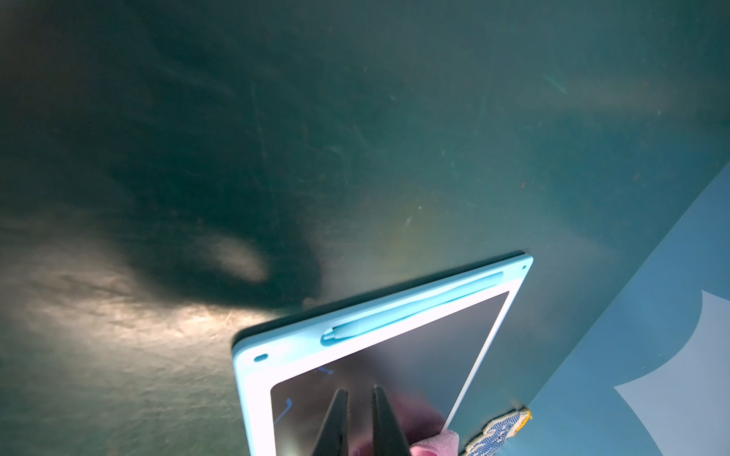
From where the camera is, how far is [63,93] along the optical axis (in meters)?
0.046

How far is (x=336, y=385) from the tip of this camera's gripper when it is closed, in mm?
39

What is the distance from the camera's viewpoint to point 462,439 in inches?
13.93

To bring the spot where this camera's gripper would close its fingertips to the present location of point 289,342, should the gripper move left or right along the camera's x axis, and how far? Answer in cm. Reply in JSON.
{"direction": "left", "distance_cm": 2.7}

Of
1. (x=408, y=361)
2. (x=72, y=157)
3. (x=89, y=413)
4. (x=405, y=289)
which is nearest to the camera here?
(x=72, y=157)

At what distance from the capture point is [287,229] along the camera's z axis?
0.080m

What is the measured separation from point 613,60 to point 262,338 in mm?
196

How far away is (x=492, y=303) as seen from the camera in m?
0.175

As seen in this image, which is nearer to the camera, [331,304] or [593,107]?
[331,304]

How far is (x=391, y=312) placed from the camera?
0.122m

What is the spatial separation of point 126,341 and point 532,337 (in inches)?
13.63

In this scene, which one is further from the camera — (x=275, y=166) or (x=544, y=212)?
(x=544, y=212)

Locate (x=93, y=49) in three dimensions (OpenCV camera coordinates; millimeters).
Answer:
(-48, -31, 46)

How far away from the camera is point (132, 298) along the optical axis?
0.067 metres

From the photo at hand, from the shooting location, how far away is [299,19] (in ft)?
0.189

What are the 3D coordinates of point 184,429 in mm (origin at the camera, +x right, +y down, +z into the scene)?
(-68, 69, 98)

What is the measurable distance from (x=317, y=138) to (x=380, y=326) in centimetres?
8.6

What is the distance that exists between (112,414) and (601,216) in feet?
1.052

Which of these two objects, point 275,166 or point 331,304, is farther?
point 331,304

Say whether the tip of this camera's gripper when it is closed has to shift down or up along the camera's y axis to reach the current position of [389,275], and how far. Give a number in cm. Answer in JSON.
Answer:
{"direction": "up", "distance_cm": 3.4}

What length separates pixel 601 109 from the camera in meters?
0.137

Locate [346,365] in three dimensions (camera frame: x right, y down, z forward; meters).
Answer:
(-0.007, 0.058, 0.123)

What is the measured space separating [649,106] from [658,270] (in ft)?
1.420

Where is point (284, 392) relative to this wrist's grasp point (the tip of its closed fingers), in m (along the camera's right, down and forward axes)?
(-0.033, 0.011, 0.013)

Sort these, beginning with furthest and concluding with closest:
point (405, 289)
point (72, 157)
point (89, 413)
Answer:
point (405, 289), point (89, 413), point (72, 157)

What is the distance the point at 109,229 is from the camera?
5.8cm

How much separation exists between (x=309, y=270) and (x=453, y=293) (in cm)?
8.9
